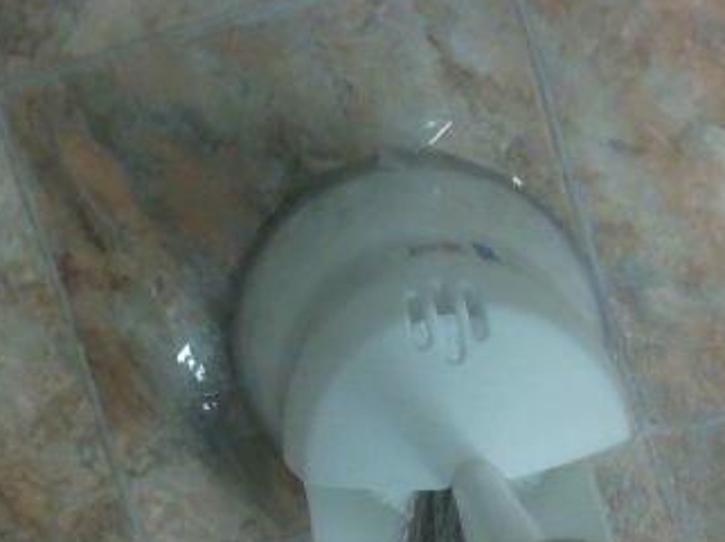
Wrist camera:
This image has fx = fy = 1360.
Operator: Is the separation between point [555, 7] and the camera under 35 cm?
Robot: No.
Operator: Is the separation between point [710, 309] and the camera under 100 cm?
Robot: Yes.
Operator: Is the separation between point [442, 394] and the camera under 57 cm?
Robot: Yes.
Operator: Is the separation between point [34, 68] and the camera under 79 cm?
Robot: Yes.
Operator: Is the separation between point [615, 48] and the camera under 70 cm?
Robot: Yes.
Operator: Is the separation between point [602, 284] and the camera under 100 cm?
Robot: Yes.
